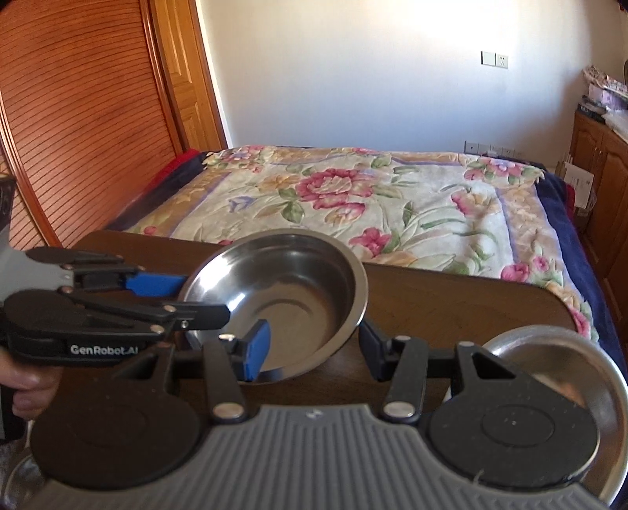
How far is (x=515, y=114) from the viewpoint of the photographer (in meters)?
1.30

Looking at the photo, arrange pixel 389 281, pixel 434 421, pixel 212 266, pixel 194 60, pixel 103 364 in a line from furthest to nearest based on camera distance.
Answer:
pixel 194 60
pixel 389 281
pixel 212 266
pixel 103 364
pixel 434 421

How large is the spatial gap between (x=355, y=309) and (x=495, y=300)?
0.434 feet

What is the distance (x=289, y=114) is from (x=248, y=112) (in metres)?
0.34

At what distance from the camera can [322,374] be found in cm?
17.3

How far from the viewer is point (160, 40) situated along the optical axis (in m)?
0.83

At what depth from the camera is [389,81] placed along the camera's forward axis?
1.50 meters

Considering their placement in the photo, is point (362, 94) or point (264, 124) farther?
point (264, 124)

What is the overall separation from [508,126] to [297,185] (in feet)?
4.65

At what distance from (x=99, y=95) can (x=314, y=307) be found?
1101mm

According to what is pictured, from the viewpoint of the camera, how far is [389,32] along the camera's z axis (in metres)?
1.29

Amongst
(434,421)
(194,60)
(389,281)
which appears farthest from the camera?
(194,60)

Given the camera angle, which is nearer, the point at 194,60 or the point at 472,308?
the point at 472,308

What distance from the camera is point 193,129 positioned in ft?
6.01

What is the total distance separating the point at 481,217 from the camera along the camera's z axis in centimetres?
72.2

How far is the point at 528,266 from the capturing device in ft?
1.83

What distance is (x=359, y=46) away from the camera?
141.2cm

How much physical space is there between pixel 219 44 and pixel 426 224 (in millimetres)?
2001

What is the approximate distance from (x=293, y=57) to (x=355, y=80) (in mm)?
448

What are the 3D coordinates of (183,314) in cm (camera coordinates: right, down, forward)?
(-7.8, 3.3, 15.7)

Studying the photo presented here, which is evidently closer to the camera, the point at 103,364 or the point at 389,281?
the point at 103,364

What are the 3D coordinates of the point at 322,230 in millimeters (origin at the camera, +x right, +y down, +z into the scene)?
(17, -74, 771)

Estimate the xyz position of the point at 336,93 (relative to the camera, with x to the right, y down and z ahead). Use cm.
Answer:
(13.4, -106.7, 167.1)
